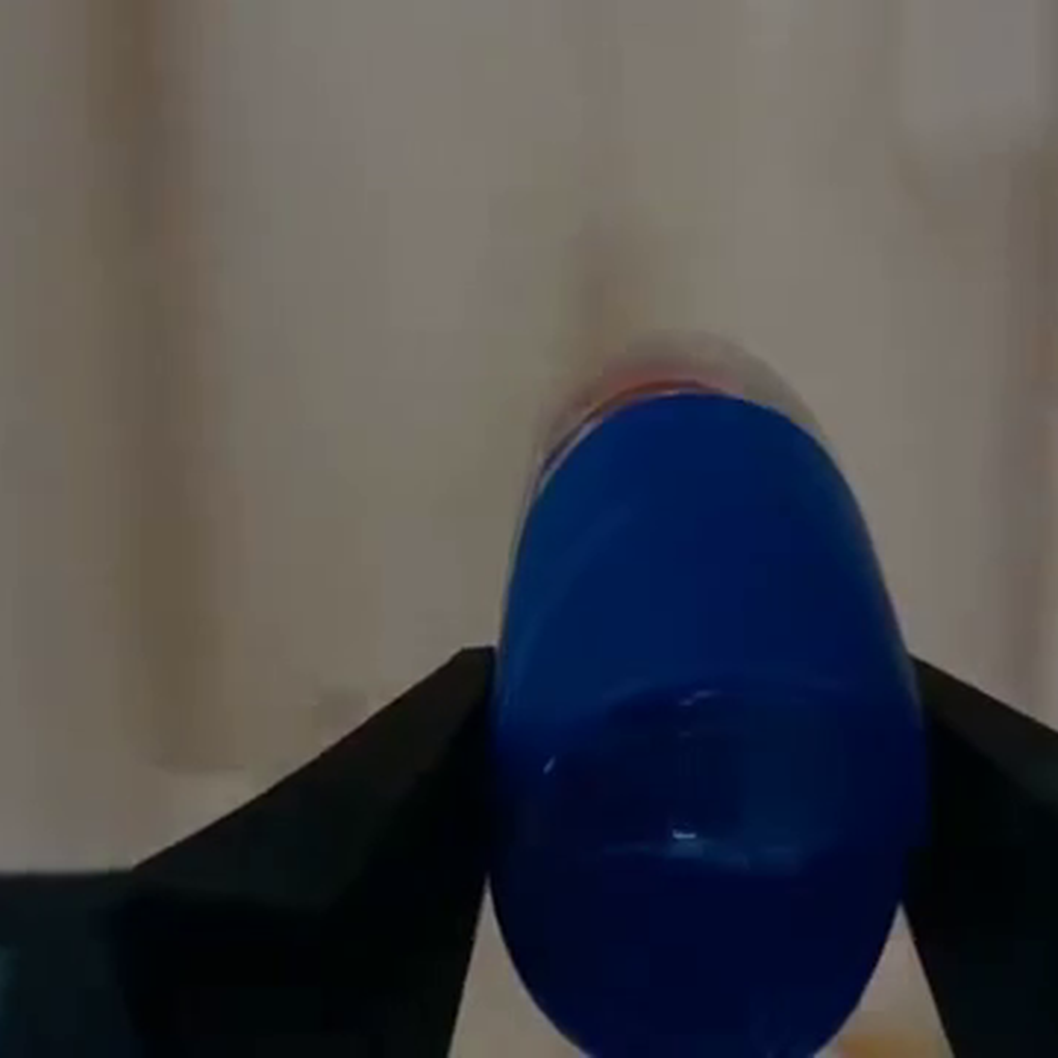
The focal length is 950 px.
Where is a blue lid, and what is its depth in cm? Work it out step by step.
Position in the image: (697, 706)
Edges: (492, 721), (921, 721)
Span in the image = 921 - 492 = 429 px
True span ≈ 3.7 cm
Distance = focal length · true span / span in the image = 950 · 3.7 / 429 = 8.2 cm
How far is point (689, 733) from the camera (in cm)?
7.8
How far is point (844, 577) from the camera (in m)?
0.090
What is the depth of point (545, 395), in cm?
28.1
